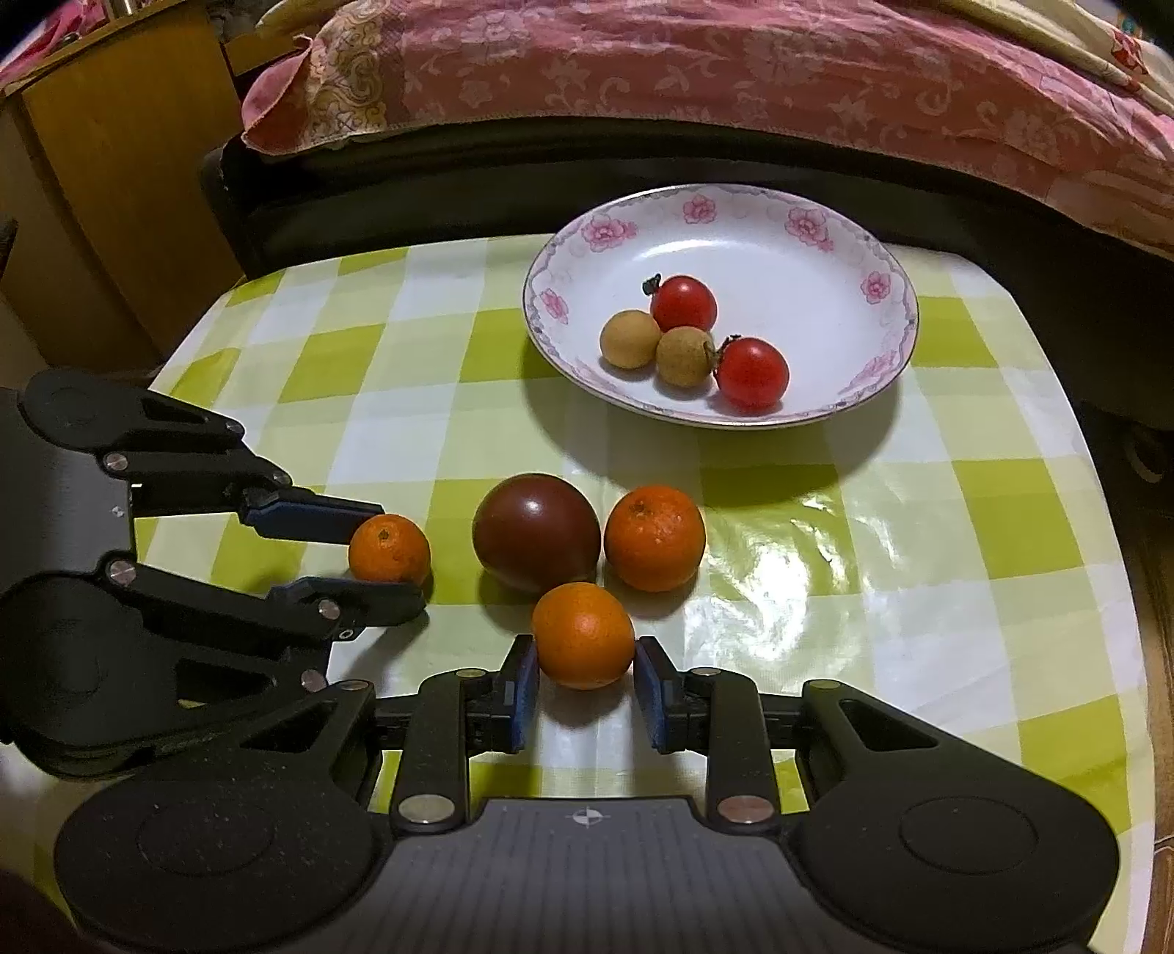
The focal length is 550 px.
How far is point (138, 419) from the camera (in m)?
0.122
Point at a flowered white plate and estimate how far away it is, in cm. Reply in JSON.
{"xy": [771, 250], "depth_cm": 26.1}
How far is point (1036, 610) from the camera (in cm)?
15.6
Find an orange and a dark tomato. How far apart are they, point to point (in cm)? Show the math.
Orange: at (584, 633), depth ≈ 13.6 cm
Dark tomato: at (536, 541), depth ≈ 17.0 cm
Difference in the image plane ≈ 2.7 cm
Depth difference = 17.0 - 13.6 = 3.4 cm
Distance = √(difference in the image plane² + depth difference²) = √(2.7² + 3.4²) = 4.3 cm
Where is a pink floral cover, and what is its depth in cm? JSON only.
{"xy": [734, 74], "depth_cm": 21.5}
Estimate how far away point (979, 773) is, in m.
0.053
